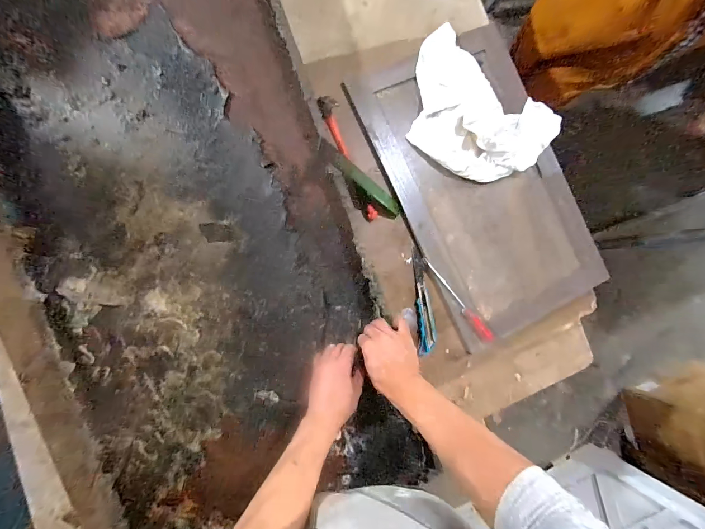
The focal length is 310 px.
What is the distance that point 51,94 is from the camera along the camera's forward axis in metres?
0.567

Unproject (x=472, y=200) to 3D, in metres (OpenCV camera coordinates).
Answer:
(0.265, -0.142, 0.688)

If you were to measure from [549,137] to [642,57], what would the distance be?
0.324 m

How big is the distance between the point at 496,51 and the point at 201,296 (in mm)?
818

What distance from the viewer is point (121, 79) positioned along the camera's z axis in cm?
57.8

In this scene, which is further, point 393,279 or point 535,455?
point 535,455

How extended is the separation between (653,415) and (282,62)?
1.919 metres

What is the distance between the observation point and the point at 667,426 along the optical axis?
1306 mm

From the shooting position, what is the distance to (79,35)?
0.565 meters

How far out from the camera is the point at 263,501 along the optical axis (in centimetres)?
36.9

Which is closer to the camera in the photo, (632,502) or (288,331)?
(288,331)

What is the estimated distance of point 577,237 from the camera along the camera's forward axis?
724 mm

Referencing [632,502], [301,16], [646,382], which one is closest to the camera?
[301,16]

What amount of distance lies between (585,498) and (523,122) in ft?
4.442

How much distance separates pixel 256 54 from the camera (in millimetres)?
565

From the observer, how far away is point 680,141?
3.605 feet

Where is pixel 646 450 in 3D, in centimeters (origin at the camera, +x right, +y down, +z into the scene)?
(124.7, 79.1, 132.1)

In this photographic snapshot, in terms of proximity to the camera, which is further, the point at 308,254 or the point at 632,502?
the point at 632,502

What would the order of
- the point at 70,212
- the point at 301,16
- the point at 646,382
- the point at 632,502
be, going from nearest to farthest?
the point at 70,212 → the point at 301,16 → the point at 632,502 → the point at 646,382

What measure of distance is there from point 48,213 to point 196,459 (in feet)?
1.730

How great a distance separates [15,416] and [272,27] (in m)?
0.860

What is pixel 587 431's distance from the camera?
1.450 m

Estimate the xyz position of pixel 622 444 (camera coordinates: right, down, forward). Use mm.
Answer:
(1203, 802, 1384)
